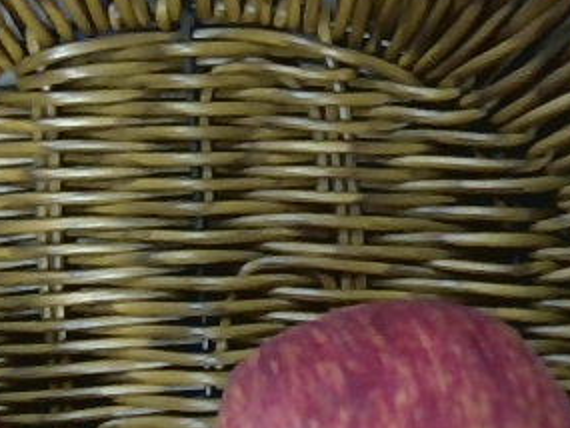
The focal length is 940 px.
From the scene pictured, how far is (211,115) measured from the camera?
0.203 m

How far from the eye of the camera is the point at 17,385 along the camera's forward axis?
0.218 meters

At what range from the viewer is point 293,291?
21.0cm

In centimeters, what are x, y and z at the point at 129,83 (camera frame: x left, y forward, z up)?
(3.3, 20.3, 2.8)

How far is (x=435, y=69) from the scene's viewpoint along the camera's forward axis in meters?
0.195

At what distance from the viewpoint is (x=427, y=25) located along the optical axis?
187 mm

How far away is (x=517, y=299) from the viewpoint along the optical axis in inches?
8.05

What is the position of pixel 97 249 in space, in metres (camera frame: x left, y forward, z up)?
(0.041, 0.212, -0.008)

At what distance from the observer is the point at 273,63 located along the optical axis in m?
0.200

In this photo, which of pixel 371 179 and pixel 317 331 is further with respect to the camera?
pixel 371 179

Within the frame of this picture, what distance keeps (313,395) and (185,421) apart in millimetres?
67

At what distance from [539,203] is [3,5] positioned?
12.0cm

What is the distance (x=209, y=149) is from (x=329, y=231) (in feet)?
0.104

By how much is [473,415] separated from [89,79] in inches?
4.31

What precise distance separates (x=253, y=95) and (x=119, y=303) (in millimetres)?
56

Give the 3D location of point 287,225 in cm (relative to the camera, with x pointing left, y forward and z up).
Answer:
(-0.1, 20.6, -0.2)

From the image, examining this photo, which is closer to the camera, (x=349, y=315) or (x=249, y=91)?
(x=349, y=315)

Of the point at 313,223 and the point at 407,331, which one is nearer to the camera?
the point at 407,331

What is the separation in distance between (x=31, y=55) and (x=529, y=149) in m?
0.108

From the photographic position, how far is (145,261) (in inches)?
8.33

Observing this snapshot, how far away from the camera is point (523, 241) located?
7.82 inches
